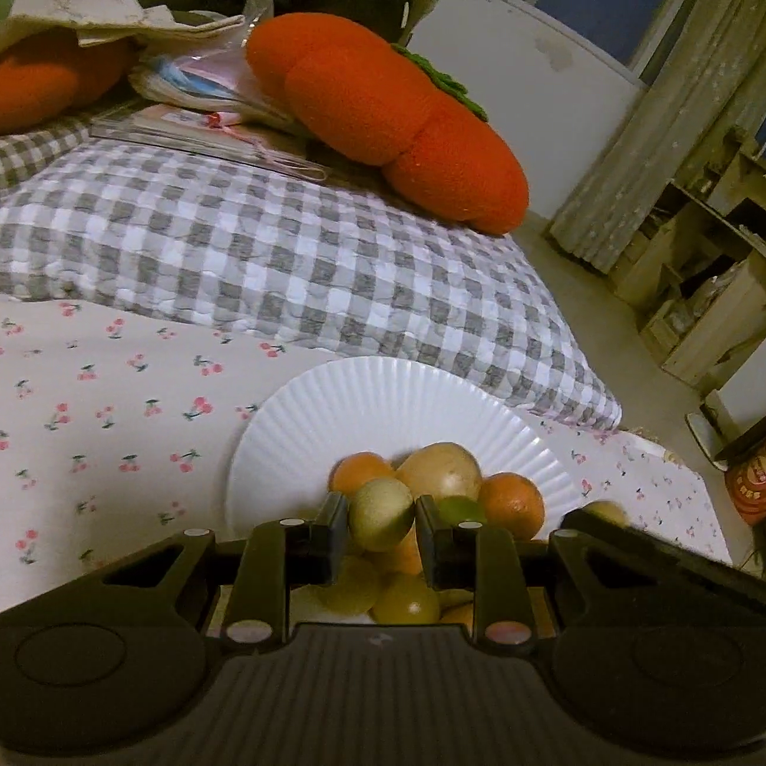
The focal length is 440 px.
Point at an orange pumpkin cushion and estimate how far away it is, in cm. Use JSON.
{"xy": [393, 112], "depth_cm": 31.1}
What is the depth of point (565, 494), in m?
0.26
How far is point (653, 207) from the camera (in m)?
1.78
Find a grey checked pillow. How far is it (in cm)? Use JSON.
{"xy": [251, 259], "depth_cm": 28.1}
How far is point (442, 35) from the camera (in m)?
1.49
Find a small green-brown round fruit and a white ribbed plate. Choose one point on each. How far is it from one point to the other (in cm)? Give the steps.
Small green-brown round fruit: at (381, 512), depth ≈ 14.9 cm
White ribbed plate: at (387, 406), depth ≈ 26.2 cm
Gap across the image ≈ 3.6 cm
Depth gap = 26.2 - 14.9 = 11.3 cm
Straight-line distance = √(gap across the image² + depth gap²) = √(3.6² + 11.3²) = 11.9 cm
